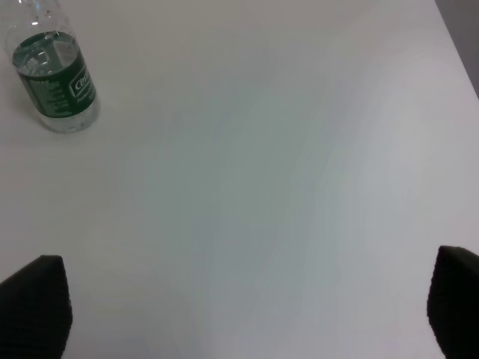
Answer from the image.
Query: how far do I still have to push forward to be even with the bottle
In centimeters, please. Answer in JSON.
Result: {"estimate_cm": 28.9}
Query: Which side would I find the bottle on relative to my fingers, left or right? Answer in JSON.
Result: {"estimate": "left"}
